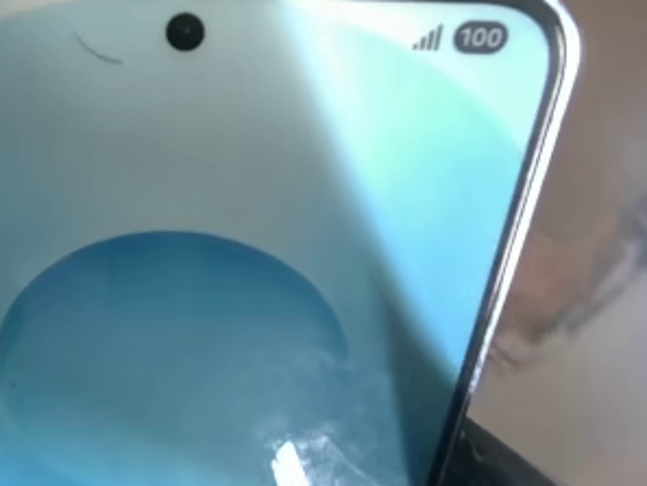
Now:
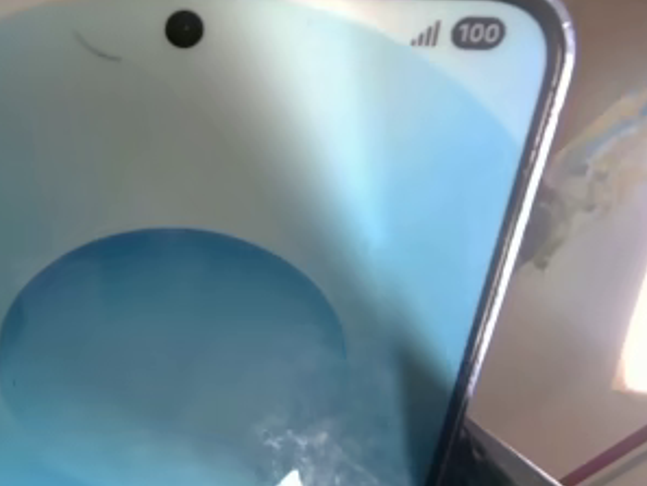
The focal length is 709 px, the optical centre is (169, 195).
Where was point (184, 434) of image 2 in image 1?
moved
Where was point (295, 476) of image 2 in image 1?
moved
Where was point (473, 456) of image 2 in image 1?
on the gripper
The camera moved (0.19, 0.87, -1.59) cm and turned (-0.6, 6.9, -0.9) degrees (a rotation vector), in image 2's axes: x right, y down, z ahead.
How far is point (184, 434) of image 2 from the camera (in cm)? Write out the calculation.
In image 1: it moved, so can't triangulate
Estimated depth ≈ 8.6 cm
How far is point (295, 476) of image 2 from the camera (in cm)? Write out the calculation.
In image 1: it moved, so can't triangulate
Estimated depth ≈ 8.9 cm
